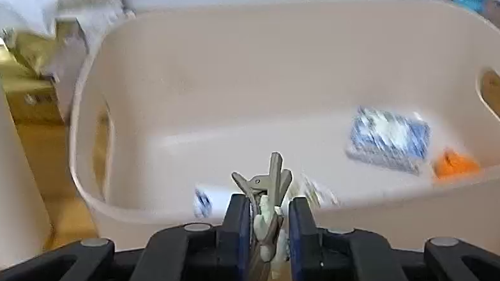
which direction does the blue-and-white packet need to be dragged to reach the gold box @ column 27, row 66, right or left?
Left
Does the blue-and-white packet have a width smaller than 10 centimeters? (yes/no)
Yes
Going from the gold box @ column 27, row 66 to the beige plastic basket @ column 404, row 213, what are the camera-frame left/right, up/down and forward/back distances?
Right by 28.4 centimeters, then down by 7.9 centimeters, then back by 19.3 centimeters
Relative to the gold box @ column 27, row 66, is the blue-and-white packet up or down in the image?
Down
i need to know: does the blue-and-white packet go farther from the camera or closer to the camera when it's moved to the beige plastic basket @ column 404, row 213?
Closer
